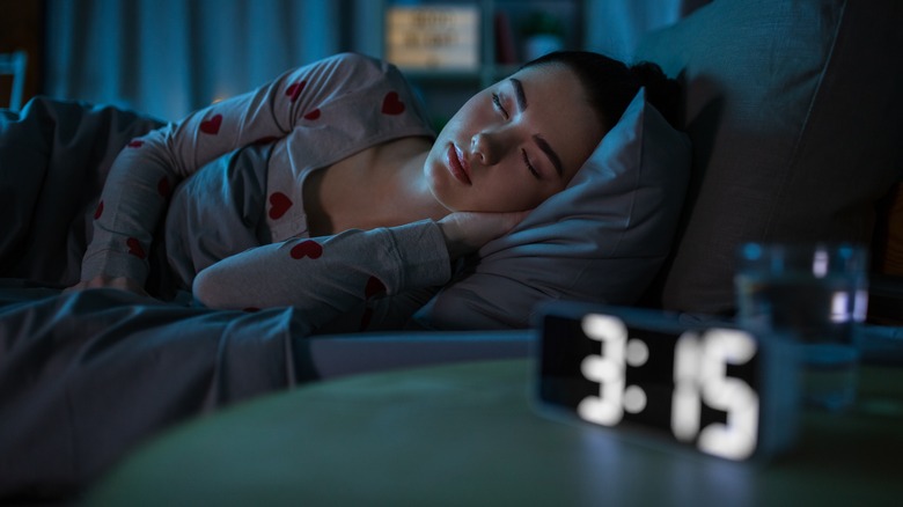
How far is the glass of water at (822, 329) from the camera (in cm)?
50.6
